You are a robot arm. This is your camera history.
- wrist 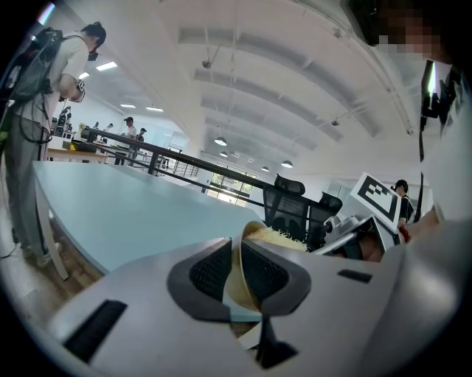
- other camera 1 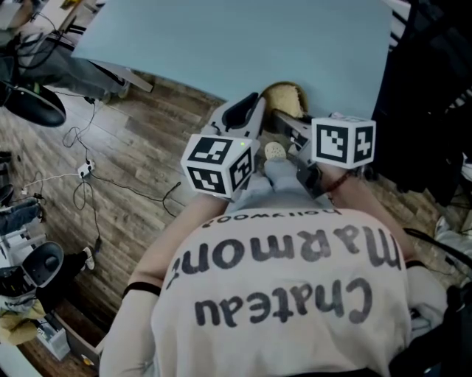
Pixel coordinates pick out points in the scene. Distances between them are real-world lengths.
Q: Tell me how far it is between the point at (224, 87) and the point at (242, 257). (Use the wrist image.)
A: 4.30 meters
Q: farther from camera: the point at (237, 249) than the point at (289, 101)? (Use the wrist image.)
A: no
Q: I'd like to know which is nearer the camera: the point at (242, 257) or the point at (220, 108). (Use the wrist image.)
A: the point at (242, 257)
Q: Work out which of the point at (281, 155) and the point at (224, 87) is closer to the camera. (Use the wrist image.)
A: the point at (224, 87)
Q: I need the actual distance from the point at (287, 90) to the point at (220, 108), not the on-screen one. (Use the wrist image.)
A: 2.66 meters
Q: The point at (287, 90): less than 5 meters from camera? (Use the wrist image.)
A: yes
